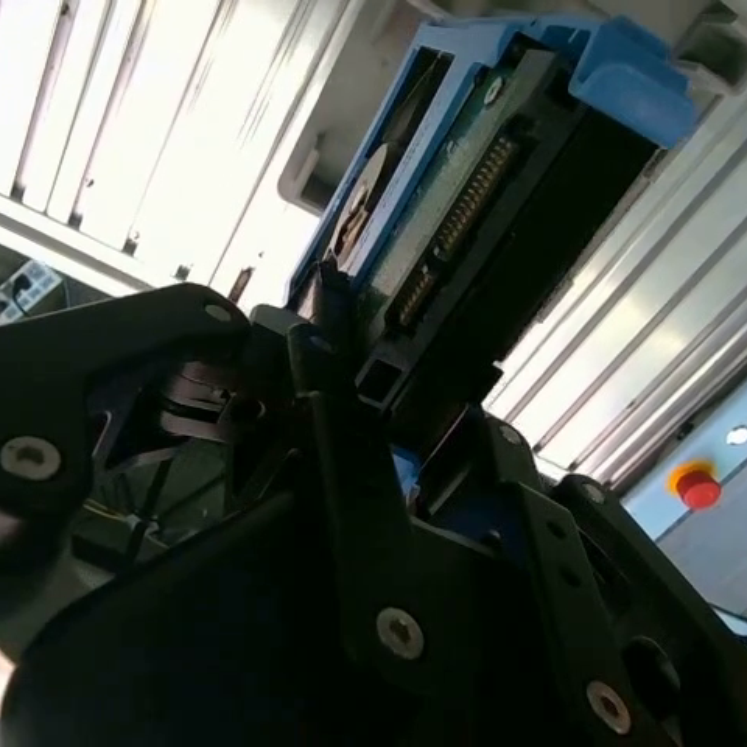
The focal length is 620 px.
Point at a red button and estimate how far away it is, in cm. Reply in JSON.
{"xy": [697, 489], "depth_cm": 46.5}
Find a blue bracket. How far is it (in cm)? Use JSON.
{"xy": [626, 78], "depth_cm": 9.0}
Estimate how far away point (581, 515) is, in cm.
11.4
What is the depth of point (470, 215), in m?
0.109
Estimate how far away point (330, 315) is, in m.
0.137
